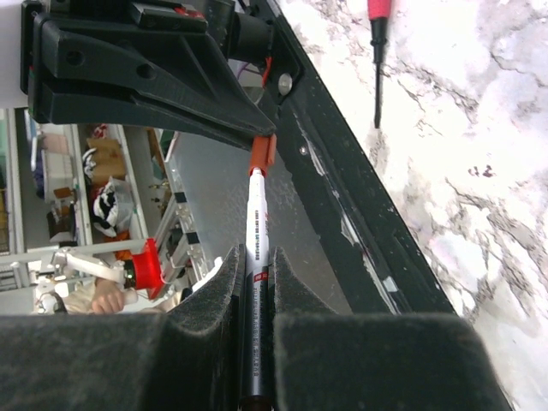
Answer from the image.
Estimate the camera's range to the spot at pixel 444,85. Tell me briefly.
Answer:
The spot at pixel 444,85 sits 11.7 in from the camera.
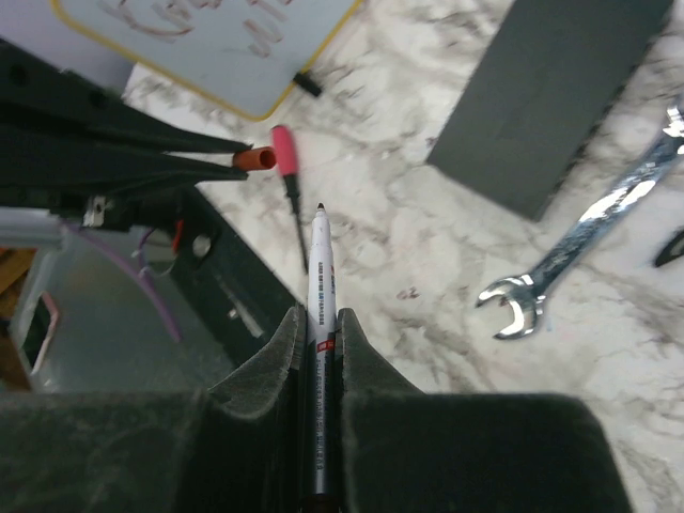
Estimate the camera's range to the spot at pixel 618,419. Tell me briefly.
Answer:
The spot at pixel 618,419 sits 11.3 in from the camera.
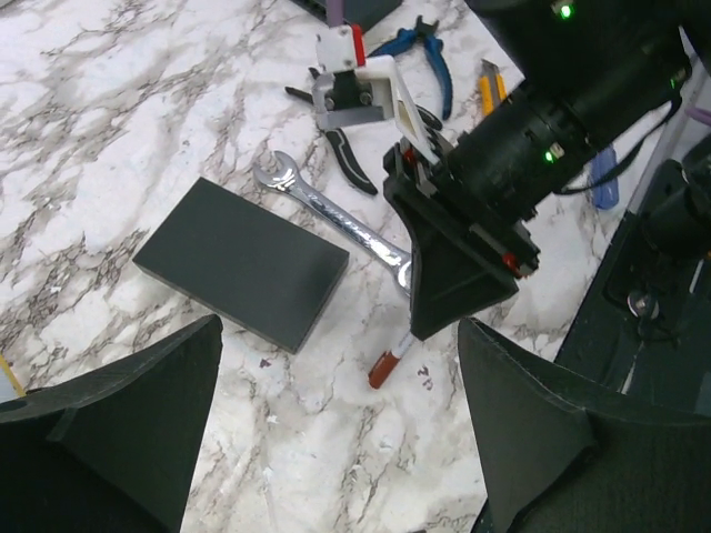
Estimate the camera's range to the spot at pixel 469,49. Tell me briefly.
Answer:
The spot at pixel 469,49 sits 20.9 in from the camera.
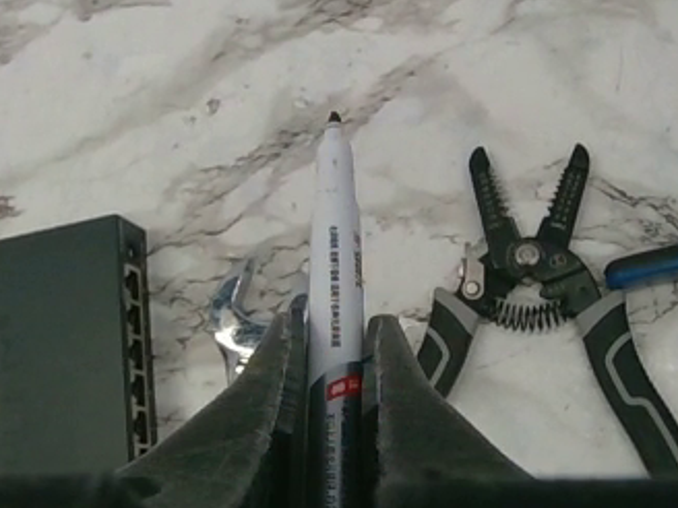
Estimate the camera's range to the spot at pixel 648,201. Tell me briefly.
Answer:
The spot at pixel 648,201 sits 12.1 in from the camera.
